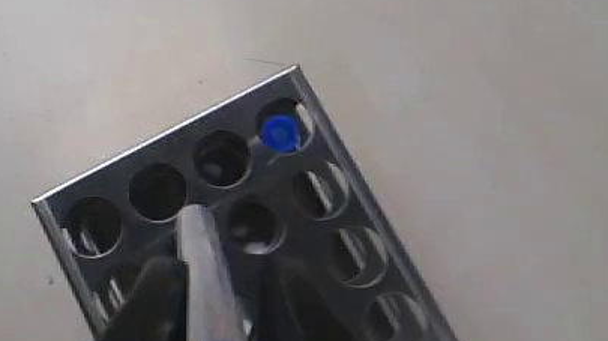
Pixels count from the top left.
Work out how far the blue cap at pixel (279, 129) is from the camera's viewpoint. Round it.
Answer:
27cm.
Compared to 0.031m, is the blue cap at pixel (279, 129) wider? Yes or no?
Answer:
No.
